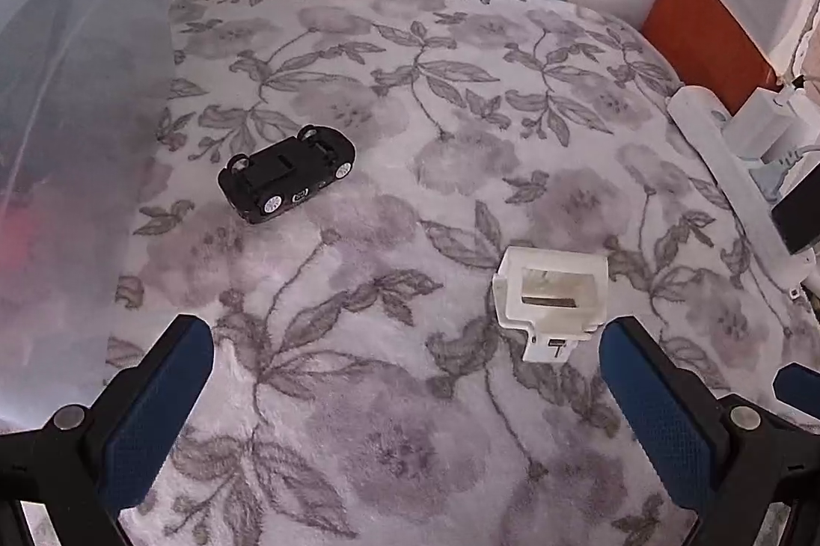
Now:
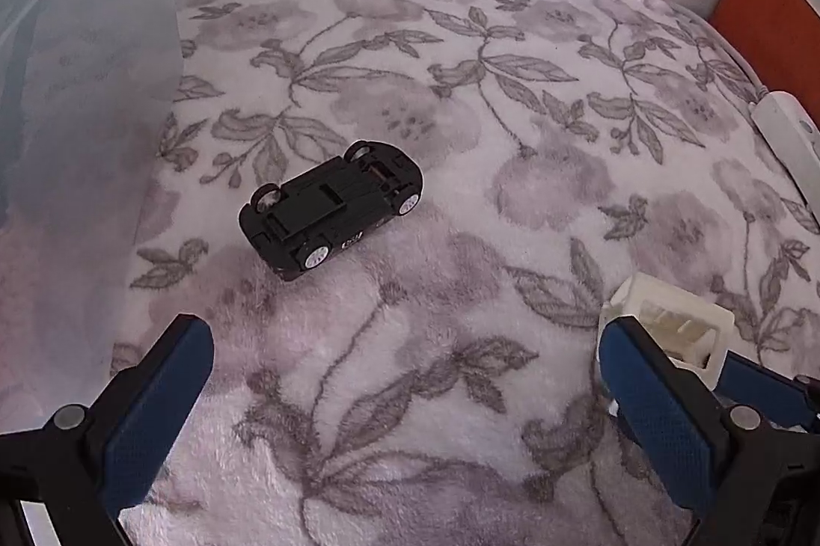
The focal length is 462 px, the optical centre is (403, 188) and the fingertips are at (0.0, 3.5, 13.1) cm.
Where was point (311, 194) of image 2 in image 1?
[271, 162]
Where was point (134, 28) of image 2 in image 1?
[137, 42]
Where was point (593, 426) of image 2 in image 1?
[487, 342]
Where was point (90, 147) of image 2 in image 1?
[101, 134]
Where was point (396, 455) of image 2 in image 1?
[328, 352]
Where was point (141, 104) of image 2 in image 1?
[142, 101]
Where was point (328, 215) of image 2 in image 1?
[282, 176]
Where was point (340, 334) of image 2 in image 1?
[290, 265]
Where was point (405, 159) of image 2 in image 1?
[343, 139]
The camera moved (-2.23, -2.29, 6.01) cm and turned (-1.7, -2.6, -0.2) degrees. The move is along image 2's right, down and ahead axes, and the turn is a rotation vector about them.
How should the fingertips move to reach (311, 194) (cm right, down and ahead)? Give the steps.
Match in image 1: (271, 162)
Lens distortion: small
Corrected for the turn = (271, 162) rotated by (1.7, 2.6, 0.2) degrees = (293, 148)
Shift in y = 148 - 194 = -46 px
Pixels from centre = 148 - 188 = -40 px
Depth = (focal length · move down - pixels from centre · move ahead) / shift = (462 · (-2.29) - (-40) · 6.01) / (-46) = (-1057.98 - (-240.4)) / (-46) = -817.58 / (-46) = 17.8 cm
Right of the camera = (x - centre x) · depth / focal length = (311 - 403) · 17.8 / 462 = -3.5 cm
Down from the camera = (y - centre y) · depth / focal length = (194 - 188) · 17.8 / 462 = 0.2 cm
Offset = (right, down, depth) - fingertips = (-3.5, 0.2, 17.8) - (0.0, 3.5, 13.1) = (-3.5, -3.3, 4.7) cm
Would closing now pinch that exact spot? no
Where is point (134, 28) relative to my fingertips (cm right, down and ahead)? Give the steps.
Match in image 1: (137, 42)
Lens distortion: too large to triangulate
Estimated depth ≈ 16.1 cm
Right of the camera ≈ -11.3 cm
Down from the camera ≈ -6.7 cm
Offset = (right, down, depth) - fingertips = (-11.3, -6.7, 16.1) - (0.0, 3.5, 13.1) = (-11.3, -10.2, 3.0) cm
Would closing now pinch that exact spot? no
